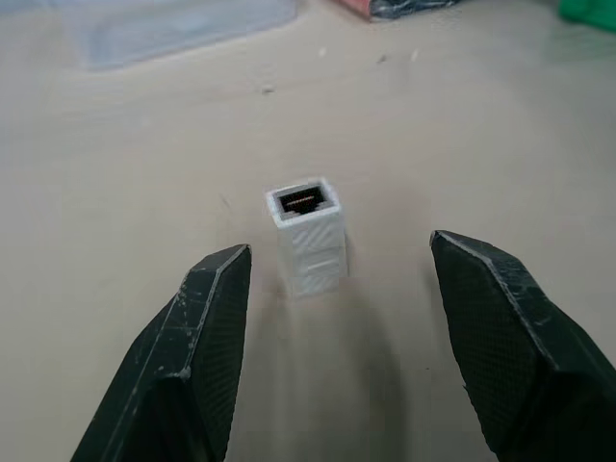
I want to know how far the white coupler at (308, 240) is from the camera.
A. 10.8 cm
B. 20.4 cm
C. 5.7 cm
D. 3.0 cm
A
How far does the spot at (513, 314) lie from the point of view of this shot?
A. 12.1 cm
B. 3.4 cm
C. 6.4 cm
C
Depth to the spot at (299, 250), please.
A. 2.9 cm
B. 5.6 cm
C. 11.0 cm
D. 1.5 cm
C
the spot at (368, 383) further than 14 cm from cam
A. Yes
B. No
B
